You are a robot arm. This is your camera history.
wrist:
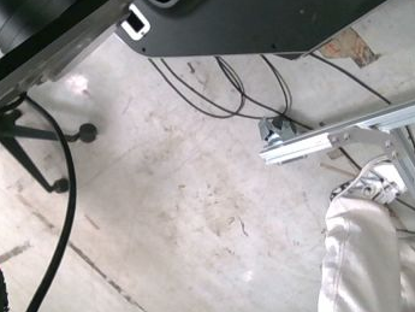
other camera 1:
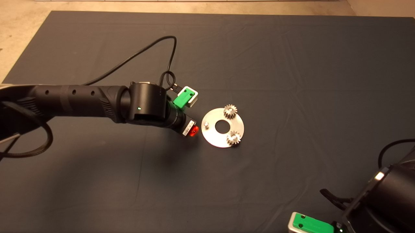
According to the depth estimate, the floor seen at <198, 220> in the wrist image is 1.88 metres from the camera.
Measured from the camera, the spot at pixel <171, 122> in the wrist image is 1.61 metres away.
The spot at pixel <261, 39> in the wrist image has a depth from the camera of 0.86 metres.
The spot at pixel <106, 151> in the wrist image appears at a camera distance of 1.87 metres.
